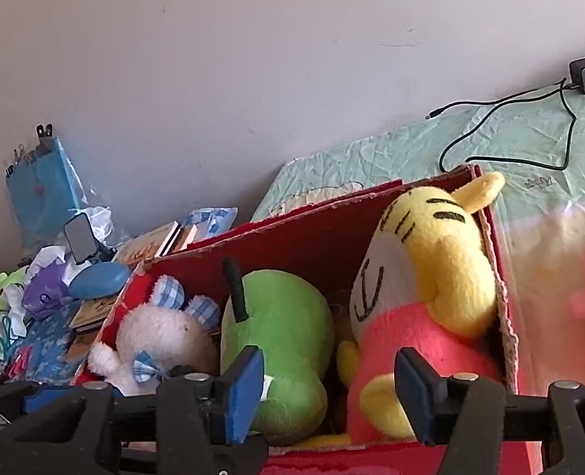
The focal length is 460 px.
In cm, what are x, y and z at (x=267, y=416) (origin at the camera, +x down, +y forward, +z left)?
(9.2, 22.7, 1.4)

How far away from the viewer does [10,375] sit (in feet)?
2.35

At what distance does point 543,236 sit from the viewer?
0.38 m

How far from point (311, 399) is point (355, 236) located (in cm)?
13.5

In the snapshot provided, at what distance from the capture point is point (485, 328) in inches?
7.76

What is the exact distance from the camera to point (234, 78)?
0.73 m

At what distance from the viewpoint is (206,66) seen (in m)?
0.73

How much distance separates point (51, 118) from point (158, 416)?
3.200 ft

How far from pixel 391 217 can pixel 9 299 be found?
0.94 meters

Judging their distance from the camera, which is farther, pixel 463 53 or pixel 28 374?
pixel 28 374

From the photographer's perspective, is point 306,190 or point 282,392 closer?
point 282,392

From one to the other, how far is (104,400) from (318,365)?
7.76 inches

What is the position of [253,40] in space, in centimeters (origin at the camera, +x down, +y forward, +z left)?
(-30.8, 68.5, 6.5)

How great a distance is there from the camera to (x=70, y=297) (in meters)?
0.83

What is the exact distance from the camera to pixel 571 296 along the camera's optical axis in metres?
0.29

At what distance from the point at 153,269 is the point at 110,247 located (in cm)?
56.0

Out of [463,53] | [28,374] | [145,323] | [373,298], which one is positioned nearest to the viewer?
[373,298]

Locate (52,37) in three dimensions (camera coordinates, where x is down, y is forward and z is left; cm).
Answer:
(-38.5, 75.9, 47.2)

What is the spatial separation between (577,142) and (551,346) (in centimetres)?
29.2

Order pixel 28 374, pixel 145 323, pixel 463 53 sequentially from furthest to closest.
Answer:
pixel 28 374 > pixel 463 53 > pixel 145 323

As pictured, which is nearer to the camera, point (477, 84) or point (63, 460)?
point (63, 460)

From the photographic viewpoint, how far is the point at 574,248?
0.35m

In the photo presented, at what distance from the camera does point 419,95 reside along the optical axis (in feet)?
2.20
